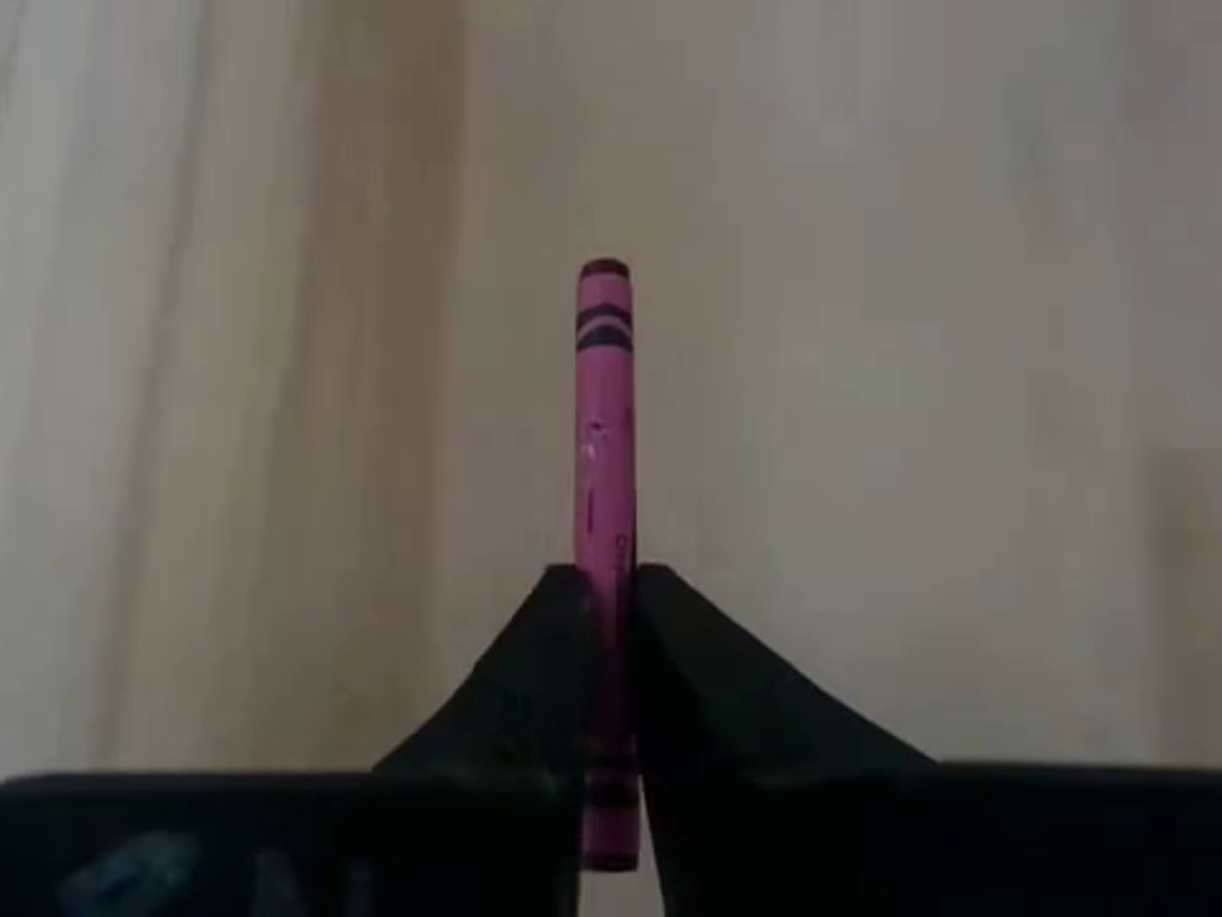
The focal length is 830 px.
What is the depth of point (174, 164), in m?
0.15
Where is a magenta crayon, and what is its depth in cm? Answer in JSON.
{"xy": [604, 385], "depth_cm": 10.9}
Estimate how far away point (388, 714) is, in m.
0.13
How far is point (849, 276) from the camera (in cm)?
13.4
